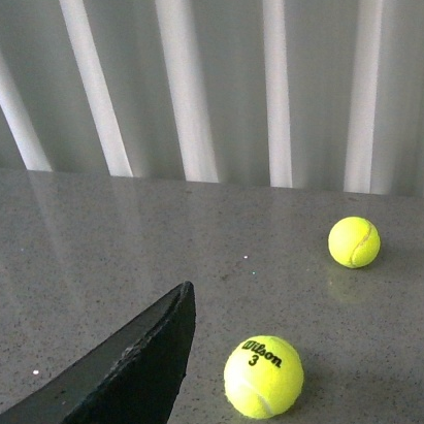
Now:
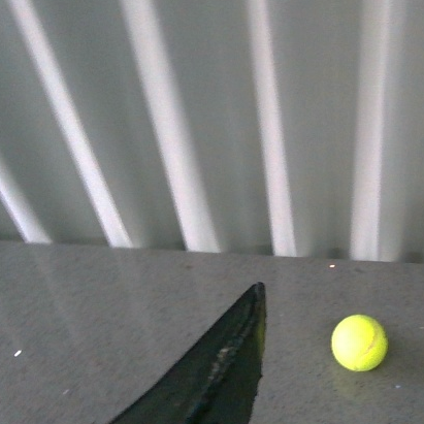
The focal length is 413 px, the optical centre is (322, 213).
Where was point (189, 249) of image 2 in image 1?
[189, 178]
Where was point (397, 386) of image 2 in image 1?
[389, 281]
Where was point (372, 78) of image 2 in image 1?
[371, 0]
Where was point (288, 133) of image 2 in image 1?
[290, 54]
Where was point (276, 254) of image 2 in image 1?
[274, 183]
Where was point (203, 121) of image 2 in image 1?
[210, 42]
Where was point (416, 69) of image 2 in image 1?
out of view
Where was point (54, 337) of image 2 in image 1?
[58, 239]
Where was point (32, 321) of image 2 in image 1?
[36, 227]
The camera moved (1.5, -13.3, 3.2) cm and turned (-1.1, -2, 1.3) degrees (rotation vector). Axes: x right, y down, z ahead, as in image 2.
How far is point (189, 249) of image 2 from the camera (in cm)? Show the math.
Same point in image 1: (189, 178)
Lens distortion: small
Corrected for the turn = (189, 178) rotated by (1.1, 2, -1.3) degrees = (204, 173)
Parallax in y = 173 − 249 = -76 px
Pixels from centre = 173 − 213 = -40 px
Depth = (focal length × move down − pixels from centre × move ahead) ÷ parallax = (413 × (-13.3) − (-40) × 3.2) ÷ (-76) = (-5492.9 − (-128)) ÷ (-76) = -5364.9 ÷ (-76) = 70.6 cm
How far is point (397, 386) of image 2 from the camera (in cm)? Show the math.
Same point in image 1: (389, 281)
Lens distortion: small
Corrected for the turn = (389, 281) rotated by (1.1, 2, -1.3) degrees = (405, 272)
Parallax in y = 272 − 386 = -114 px
Pixels from centre = 272 − 213 = 59 px
Depth = (focal length × move down − pixels from centre × move ahead) ÷ parallax = (413 × (-13.3) − 59 × 3.2) ÷ (-114) = (-5492.9 − 188.8) ÷ (-114) = -5681.7 ÷ (-114) = 49.8 cm
